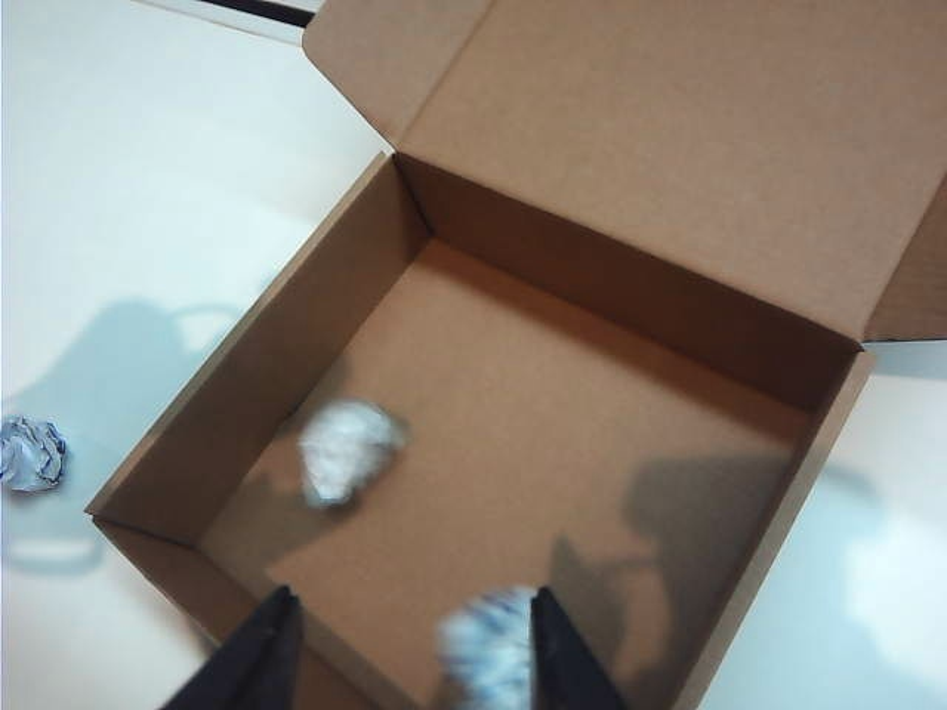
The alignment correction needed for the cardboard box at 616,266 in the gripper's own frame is 0.057 m right and 0.026 m down.
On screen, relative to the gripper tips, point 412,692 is lower.
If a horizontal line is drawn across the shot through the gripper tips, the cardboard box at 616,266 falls above it.
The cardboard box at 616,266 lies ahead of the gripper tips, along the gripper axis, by 0.178 m.
